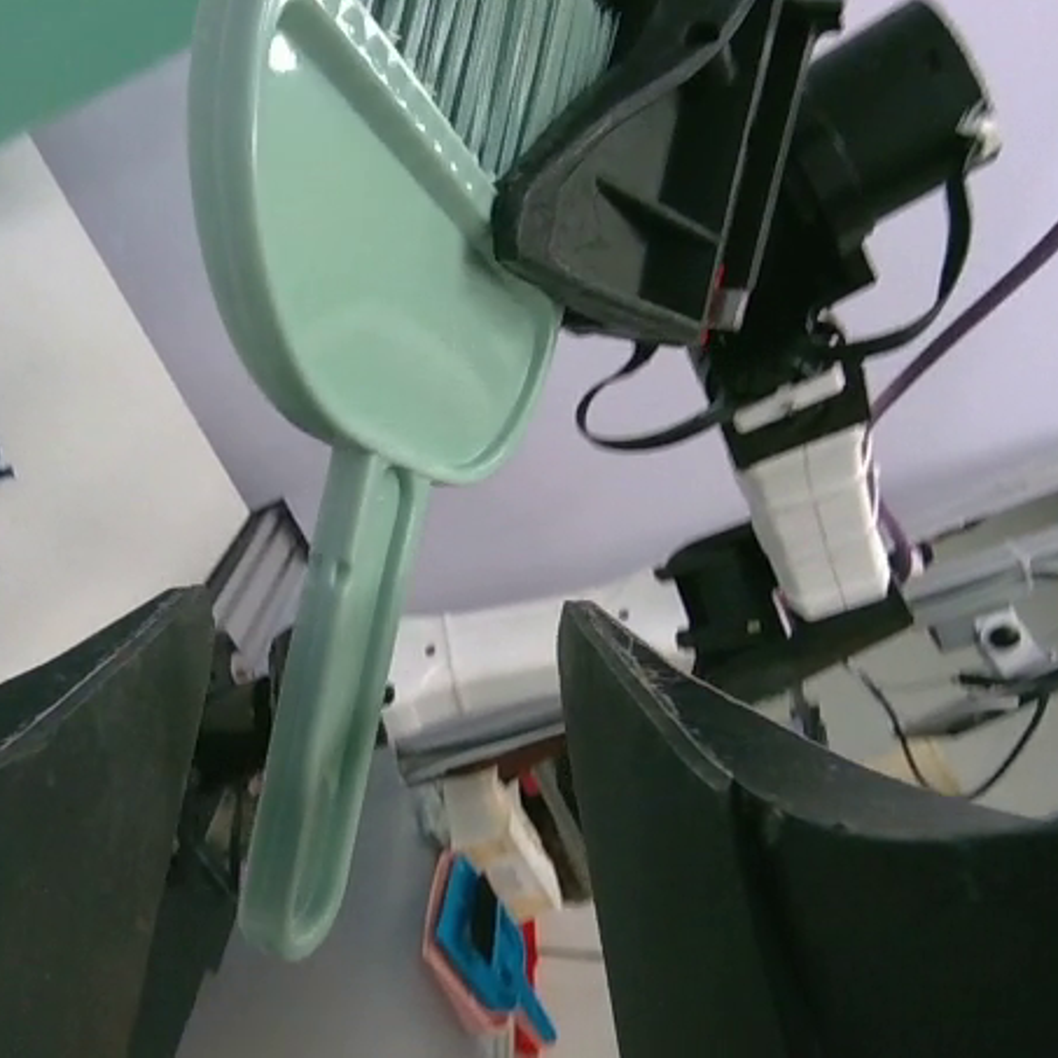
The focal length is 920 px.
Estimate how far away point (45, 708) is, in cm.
9.0
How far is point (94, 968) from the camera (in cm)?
9.7
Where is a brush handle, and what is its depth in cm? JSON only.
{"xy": [372, 514], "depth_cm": 14.1}
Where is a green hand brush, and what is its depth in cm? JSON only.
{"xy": [377, 75], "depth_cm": 12.3}
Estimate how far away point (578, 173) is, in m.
0.173
